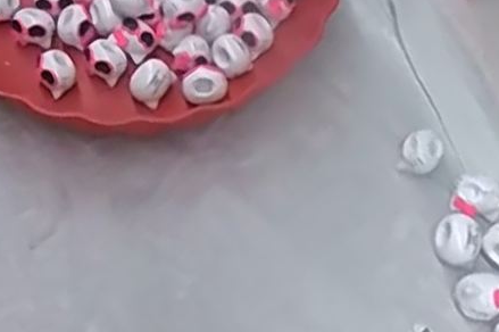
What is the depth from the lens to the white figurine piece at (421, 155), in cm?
44.0
